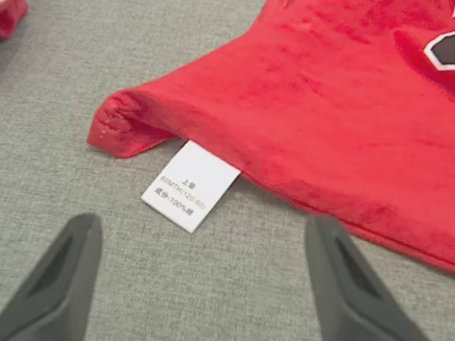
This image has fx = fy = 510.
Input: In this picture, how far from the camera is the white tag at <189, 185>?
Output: 20.2 centimeters
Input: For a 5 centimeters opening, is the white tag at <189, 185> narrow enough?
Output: yes
